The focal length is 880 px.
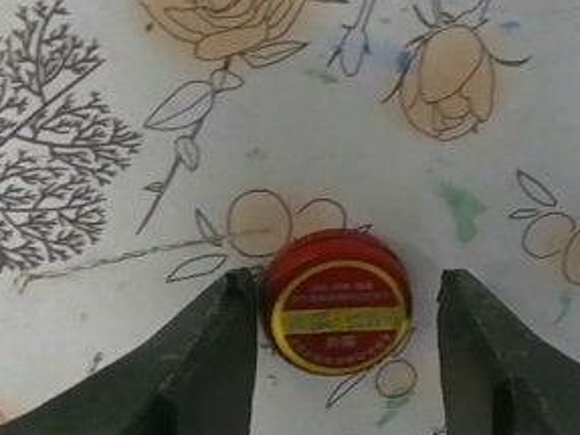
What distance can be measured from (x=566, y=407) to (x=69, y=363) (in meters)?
0.098

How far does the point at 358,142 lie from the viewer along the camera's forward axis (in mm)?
144

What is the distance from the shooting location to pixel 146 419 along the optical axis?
0.085 metres

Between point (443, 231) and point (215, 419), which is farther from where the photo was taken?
point (443, 231)

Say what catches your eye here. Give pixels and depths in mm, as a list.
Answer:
- small red round tin (338, 302): 148 mm

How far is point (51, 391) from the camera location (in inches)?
6.28

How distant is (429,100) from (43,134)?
0.201 feet

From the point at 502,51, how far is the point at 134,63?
0.058m

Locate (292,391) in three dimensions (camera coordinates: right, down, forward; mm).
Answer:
(1, 32, 164)

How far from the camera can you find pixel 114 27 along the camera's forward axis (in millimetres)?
132

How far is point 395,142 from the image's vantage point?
144 mm

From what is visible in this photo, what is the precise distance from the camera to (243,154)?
0.468 ft

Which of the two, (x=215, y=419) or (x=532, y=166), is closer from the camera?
(x=215, y=419)

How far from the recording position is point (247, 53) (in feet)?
0.444

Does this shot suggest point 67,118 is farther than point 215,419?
Yes

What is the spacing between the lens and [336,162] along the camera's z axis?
14.5 centimetres

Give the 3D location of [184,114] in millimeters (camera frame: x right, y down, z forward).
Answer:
(-16, -16, 139)

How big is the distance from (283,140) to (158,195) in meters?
0.022
